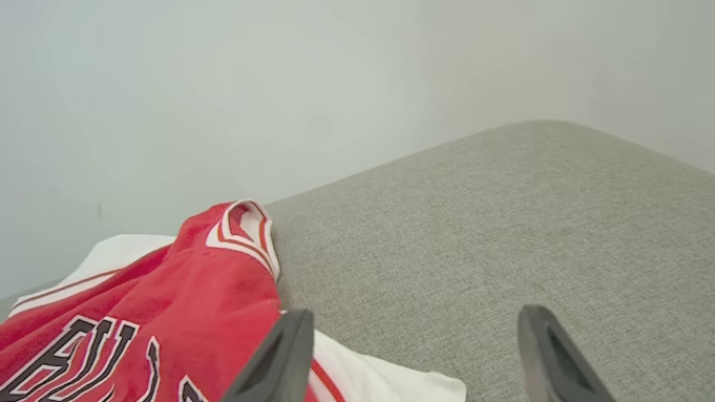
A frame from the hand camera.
please estimate depth for the spot at pixel (576, 73)
Round it. Answer in a sentence. Measured from the camera, the spot at pixel (576, 73) is 67 centimeters away.
What's the distance to the spot at pixel (689, 193) from the camera position? Round it. Answer in a sentence. In this image, the depth of the spot at pixel (689, 193) is roughly 30 centimeters.
Check which of the jersey at pixel (106, 384) and the spot at pixel (127, 182) is farther from the camera. Answer in a sentence. Of the pair the jersey at pixel (106, 384) and the spot at pixel (127, 182), the one farther out is the spot at pixel (127, 182).
